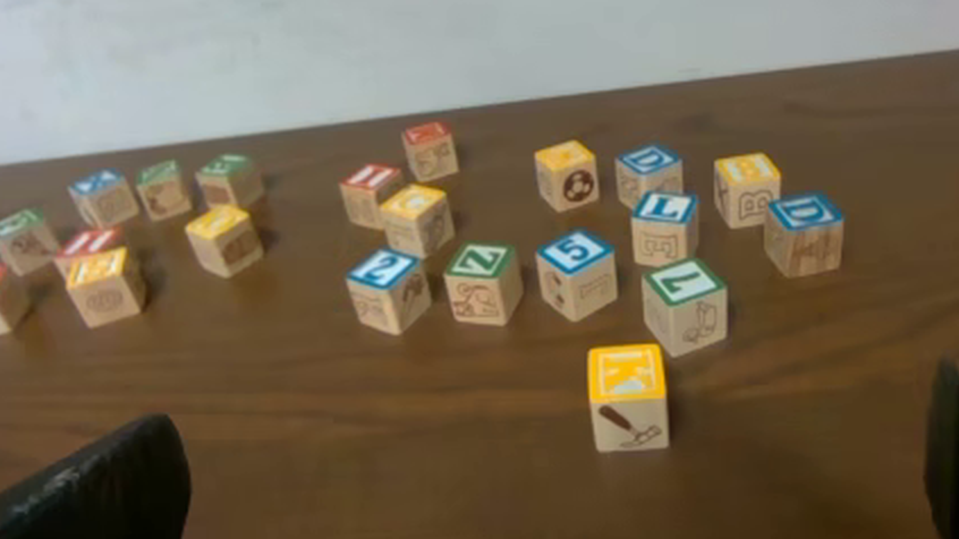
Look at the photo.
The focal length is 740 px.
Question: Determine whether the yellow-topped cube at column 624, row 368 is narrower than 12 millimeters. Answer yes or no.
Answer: No.

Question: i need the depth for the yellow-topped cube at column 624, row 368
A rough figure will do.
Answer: 298 millimeters.

